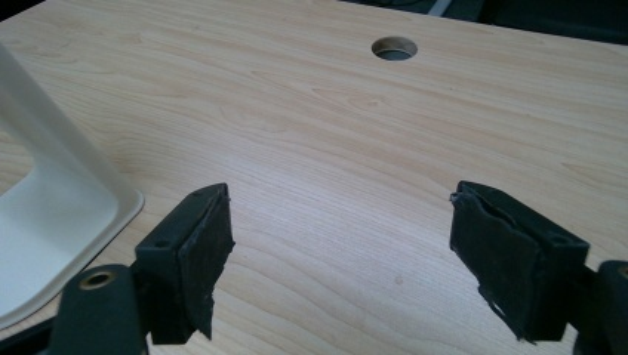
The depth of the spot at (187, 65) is 36 cm.
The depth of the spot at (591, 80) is 30 cm.
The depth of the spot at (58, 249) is 22 cm.
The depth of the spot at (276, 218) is 23 cm.
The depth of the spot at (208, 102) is 32 cm.
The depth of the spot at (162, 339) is 7 cm.
